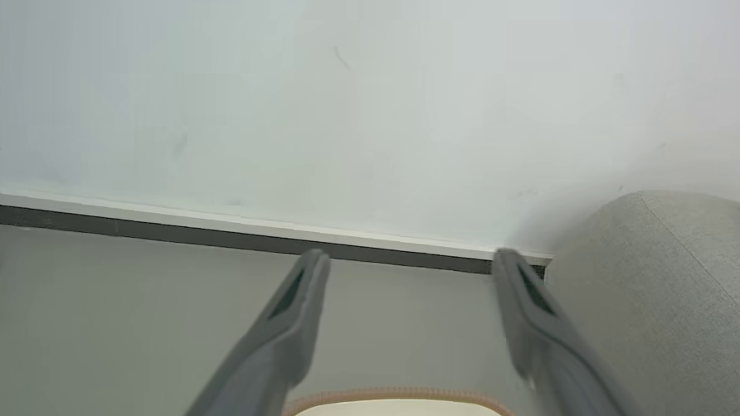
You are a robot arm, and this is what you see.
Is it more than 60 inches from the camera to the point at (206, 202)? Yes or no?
No

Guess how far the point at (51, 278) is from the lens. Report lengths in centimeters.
Around 58.9 centimeters.

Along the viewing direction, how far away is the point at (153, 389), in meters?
0.509 meters, roughly.

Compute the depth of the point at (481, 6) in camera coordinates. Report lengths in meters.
The camera is 0.494 meters from the point at (481, 6).

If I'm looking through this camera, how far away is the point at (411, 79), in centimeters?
54.9 centimeters or so.

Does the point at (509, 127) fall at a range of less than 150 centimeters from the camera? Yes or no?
Yes

